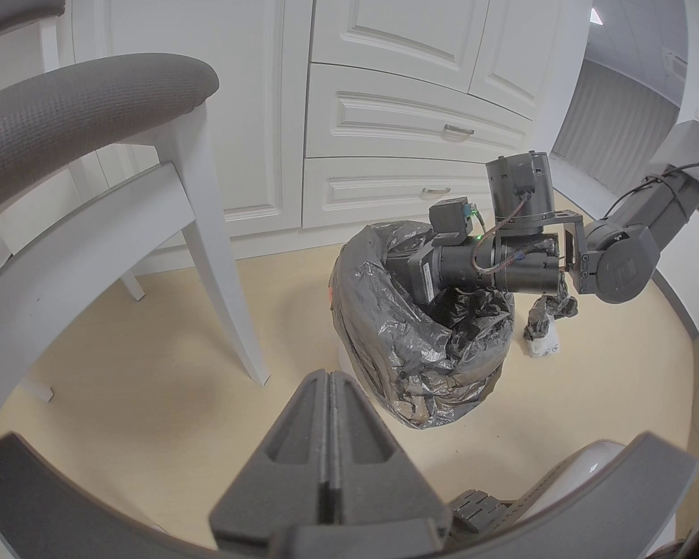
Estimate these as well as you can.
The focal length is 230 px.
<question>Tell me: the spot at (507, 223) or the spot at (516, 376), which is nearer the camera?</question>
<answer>The spot at (507, 223)</answer>
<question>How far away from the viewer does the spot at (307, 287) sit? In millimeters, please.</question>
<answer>537 mm</answer>
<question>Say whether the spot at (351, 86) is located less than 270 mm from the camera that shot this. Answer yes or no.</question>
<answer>No</answer>
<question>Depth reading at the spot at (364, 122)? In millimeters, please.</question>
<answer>407 mm</answer>
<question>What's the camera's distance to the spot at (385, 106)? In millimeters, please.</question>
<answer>396 mm</answer>
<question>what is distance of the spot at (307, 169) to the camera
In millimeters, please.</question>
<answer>442 mm</answer>
